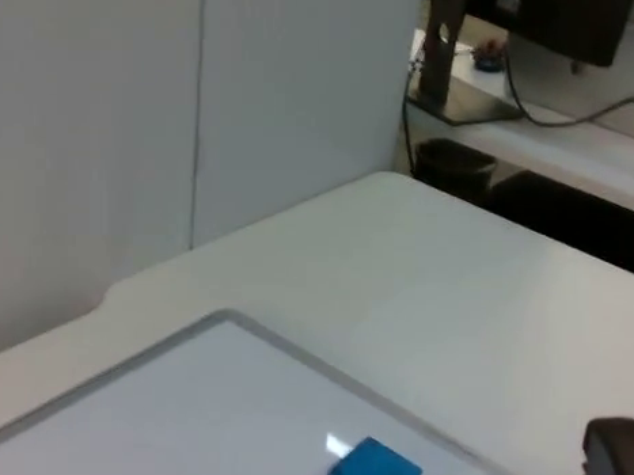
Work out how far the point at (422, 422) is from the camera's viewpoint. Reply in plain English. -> Approximately 712 mm.
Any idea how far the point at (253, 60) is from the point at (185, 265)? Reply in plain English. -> Best guess: 231 mm.
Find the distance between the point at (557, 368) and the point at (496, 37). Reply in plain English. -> Best guess: 1112 mm.
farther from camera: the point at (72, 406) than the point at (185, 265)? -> no
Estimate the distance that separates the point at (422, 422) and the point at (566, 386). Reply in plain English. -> They're about 169 mm apart.
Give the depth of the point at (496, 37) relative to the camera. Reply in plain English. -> Roughly 1773 mm from the viewpoint.
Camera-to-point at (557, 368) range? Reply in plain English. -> Its depth is about 818 mm.
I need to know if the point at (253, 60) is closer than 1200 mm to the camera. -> yes
